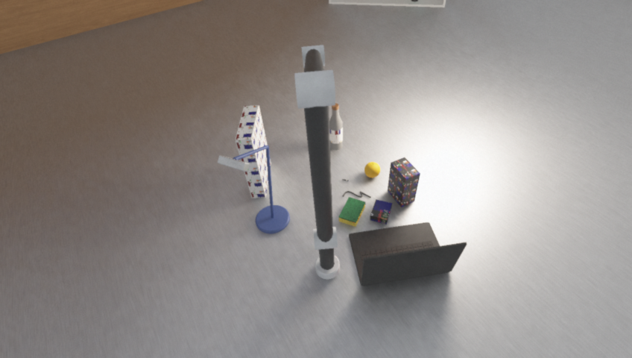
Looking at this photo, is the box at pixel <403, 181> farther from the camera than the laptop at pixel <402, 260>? Yes
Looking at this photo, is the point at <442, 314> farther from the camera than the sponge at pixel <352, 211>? No
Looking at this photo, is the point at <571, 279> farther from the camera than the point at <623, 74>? No
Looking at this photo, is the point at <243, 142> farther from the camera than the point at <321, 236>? Yes
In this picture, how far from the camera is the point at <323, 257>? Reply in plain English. From the viewpoint of this photo, the point at <323, 257> is 117.0 cm away.
